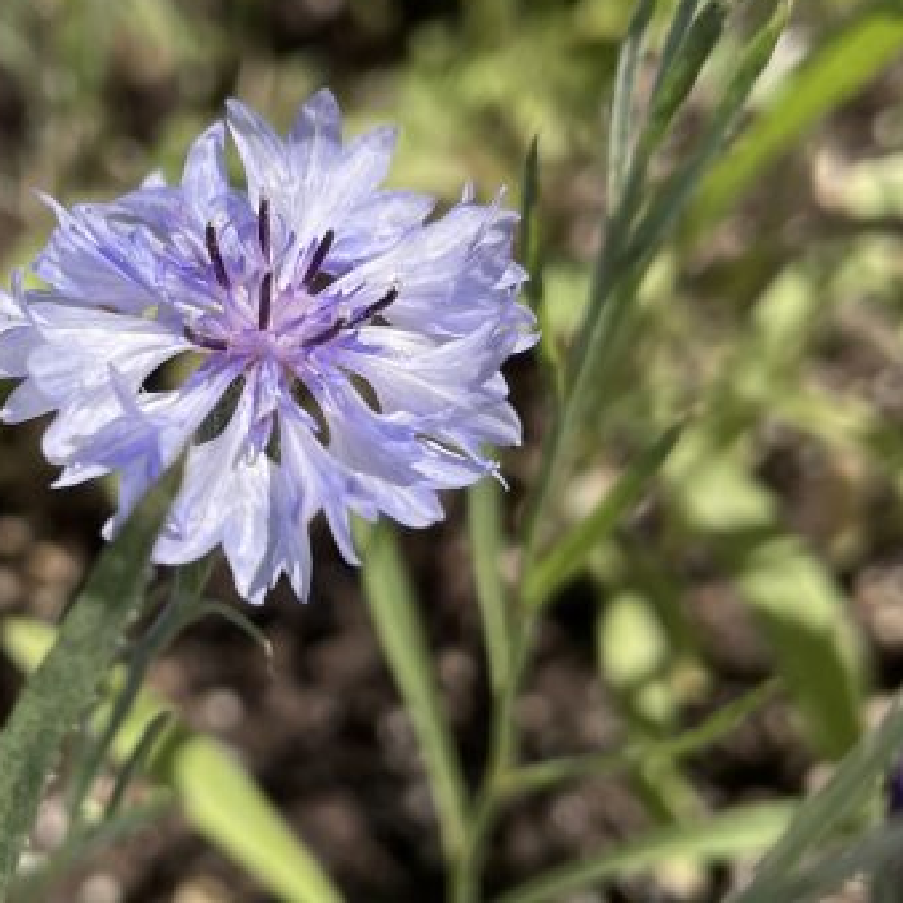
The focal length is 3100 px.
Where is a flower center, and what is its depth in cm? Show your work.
Pixel: (276, 303)
Endpoints: (188, 324), (396, 300)
Size in the image = √((396 − 188)² + (324 − 300)²) = 209 px
Physical size ≈ 1.6 cm
Depth = focal length × physical size ÷ size in the image = 3100 × 1.6 ÷ 209 = 23.7 cm
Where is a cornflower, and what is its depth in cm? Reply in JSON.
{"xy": [271, 343], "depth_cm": 22.9}
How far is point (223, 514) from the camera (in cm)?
22.0
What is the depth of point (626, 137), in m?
0.250
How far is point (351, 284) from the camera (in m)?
0.233
